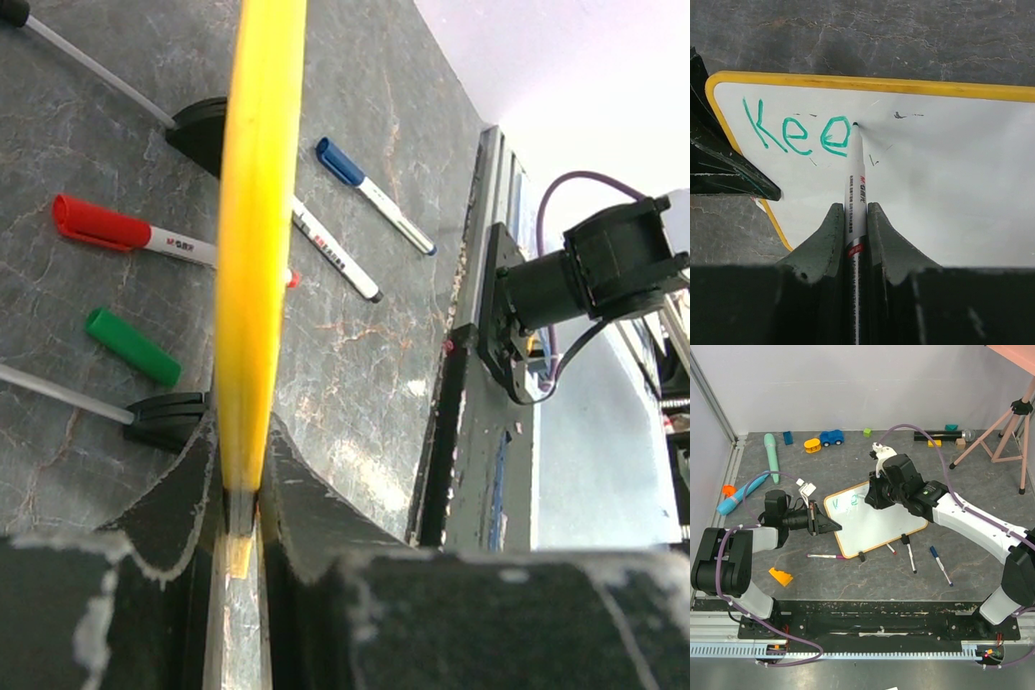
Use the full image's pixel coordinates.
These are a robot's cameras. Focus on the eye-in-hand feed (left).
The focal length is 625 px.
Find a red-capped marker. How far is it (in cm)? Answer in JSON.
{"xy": [114, 227], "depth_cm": 25.0}
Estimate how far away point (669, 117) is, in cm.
71.6
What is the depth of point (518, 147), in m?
0.79
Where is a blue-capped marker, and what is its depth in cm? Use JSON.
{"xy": [369, 190], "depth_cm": 43.6}
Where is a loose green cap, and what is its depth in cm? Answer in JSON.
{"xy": [133, 347], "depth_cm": 24.2}
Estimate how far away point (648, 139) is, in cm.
74.0
